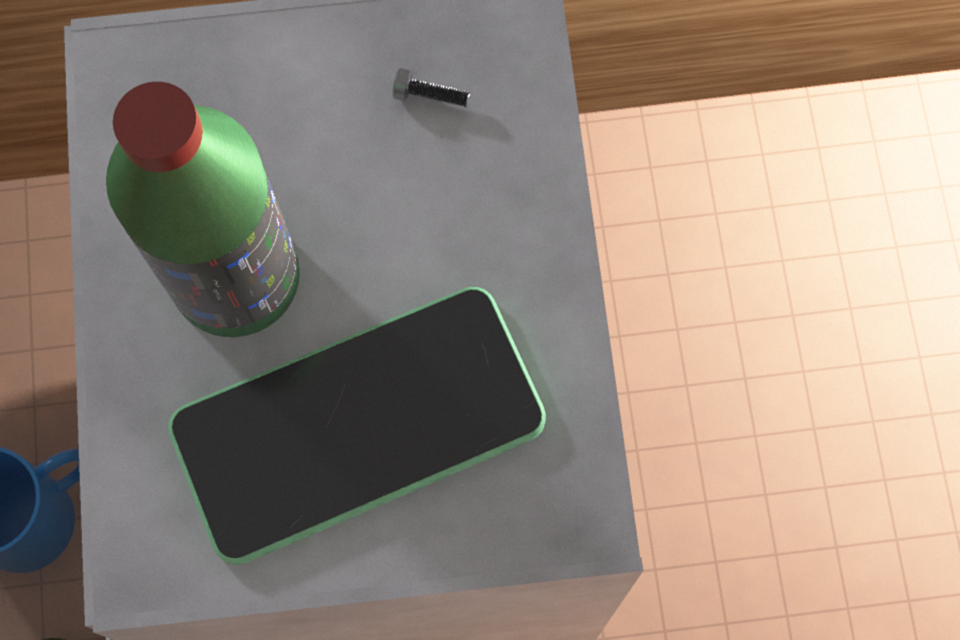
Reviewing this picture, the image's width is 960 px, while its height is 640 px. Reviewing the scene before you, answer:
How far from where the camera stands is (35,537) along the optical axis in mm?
1202

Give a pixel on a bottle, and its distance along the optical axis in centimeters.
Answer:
(201, 211), 58.3 centimeters

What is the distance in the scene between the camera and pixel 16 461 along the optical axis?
4.049 ft

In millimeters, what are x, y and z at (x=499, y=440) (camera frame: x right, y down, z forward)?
(9, 54, 689)

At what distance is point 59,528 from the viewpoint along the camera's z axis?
4.083ft

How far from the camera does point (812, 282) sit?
1.337 meters

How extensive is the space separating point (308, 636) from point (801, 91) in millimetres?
798

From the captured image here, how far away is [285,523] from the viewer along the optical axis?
26.73 inches

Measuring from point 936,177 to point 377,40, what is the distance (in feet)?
2.492

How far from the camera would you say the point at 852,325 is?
1.326m

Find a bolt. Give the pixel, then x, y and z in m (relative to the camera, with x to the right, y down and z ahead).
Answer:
[426, 90], at (-0.025, -0.109, 0.735)

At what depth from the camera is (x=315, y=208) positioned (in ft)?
2.395

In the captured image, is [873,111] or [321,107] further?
[873,111]

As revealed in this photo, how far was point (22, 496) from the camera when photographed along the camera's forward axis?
50.66 inches

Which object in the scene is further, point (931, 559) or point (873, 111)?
point (873, 111)

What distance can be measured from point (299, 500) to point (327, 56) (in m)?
0.220

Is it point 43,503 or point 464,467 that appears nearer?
point 464,467

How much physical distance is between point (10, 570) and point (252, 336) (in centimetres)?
64.1

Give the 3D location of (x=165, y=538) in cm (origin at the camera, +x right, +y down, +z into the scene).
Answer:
(-14.0, 9.7, 68.6)
